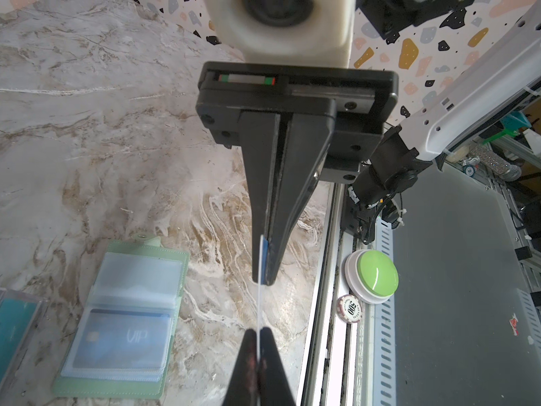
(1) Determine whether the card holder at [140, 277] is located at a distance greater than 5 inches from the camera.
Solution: Yep
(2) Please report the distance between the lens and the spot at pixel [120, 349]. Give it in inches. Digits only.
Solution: 9.2
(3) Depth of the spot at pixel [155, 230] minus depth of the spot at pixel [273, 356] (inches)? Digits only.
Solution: 9.6
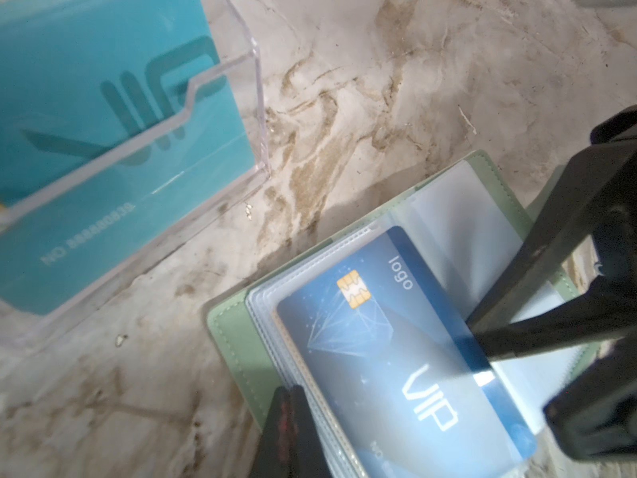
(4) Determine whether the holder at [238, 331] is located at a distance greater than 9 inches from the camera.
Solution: Nope
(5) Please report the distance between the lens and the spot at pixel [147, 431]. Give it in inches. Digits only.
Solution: 3.2
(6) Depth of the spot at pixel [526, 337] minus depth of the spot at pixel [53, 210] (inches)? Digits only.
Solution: 1.5
